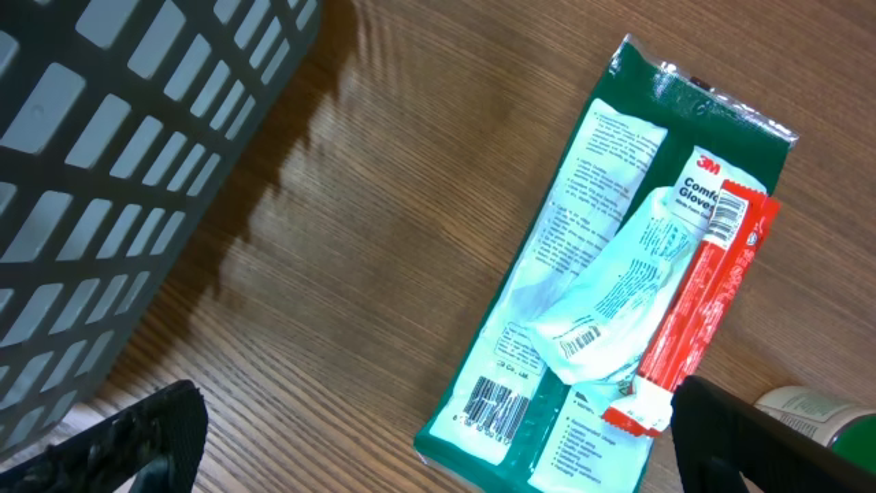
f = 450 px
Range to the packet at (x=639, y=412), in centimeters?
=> Looks like 24 centimeters.
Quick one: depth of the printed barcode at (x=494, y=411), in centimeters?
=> Looks like 27 centimeters.
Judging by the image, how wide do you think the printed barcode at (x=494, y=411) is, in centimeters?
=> 3 centimeters or so.
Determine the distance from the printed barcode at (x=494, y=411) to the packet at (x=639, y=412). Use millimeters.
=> Estimated: 82 millimeters.
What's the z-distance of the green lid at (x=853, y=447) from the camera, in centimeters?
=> The depth is 23 centimeters.
